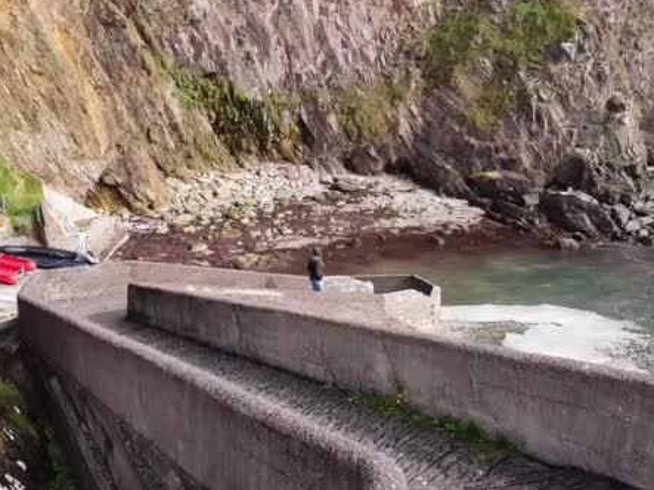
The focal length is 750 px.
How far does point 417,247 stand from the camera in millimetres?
31285

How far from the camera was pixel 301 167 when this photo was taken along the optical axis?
3999 cm

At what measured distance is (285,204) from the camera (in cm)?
3515

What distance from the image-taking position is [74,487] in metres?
9.91

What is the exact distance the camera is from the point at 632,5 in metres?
49.0

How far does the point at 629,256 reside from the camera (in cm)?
3059

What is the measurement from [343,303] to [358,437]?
619cm

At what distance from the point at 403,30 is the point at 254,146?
1226 centimetres

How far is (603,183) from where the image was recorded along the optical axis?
37788mm

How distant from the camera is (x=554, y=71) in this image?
42962 millimetres

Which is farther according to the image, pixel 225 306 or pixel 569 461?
pixel 225 306

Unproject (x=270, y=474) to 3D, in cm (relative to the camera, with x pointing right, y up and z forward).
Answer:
(-44, -181, 596)

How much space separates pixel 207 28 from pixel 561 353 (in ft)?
91.0

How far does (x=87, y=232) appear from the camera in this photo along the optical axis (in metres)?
25.4

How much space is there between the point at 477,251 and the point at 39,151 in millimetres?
17555

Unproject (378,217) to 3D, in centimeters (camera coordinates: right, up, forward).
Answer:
(239, 126, 3487)

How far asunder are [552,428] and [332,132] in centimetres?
3547

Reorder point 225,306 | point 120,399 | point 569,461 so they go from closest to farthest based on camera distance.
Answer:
point 569,461 → point 120,399 → point 225,306

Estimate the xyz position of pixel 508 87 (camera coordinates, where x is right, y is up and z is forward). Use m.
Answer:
(10.24, 8.87, 42.49)

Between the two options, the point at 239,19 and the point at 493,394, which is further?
the point at 239,19

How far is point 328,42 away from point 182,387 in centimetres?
3755

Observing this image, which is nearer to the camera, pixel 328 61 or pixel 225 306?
pixel 225 306

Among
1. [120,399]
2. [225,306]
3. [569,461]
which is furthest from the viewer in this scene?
[225,306]
